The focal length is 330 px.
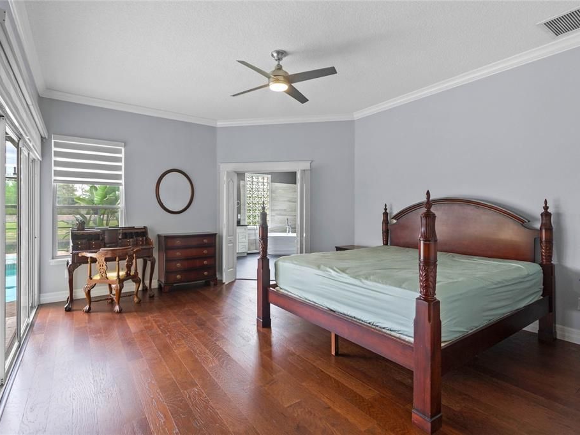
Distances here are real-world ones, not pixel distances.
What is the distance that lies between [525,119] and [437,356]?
9.48 feet

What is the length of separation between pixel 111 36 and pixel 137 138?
2261mm

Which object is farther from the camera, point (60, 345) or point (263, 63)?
point (263, 63)

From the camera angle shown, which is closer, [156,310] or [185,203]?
[156,310]

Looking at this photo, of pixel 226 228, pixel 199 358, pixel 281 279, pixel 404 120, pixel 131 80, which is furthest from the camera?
pixel 226 228

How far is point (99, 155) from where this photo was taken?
4768 mm

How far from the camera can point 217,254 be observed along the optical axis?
577cm

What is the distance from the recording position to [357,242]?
5.47 m

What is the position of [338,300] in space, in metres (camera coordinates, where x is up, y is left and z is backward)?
(-0.65, -0.38, -2.58)

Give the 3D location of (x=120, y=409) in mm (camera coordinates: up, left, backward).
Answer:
(-1200, 1055, -2053)

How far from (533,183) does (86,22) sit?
14.6 ft

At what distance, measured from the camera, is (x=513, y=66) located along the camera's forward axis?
3512mm

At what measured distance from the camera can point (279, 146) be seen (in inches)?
223

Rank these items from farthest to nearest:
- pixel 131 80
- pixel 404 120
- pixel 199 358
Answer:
1. pixel 404 120
2. pixel 131 80
3. pixel 199 358

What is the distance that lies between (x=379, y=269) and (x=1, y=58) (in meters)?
2.96

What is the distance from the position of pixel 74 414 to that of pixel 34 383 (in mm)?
624

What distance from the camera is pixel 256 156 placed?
224 inches

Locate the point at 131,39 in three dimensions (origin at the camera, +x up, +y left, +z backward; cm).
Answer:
(164, 146, -304)

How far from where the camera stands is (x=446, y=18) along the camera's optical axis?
109 inches

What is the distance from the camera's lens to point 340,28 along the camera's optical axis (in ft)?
9.59

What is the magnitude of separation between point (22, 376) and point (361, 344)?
252 centimetres

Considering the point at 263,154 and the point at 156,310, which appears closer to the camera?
the point at 156,310

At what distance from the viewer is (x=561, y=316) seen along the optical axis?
10.6ft
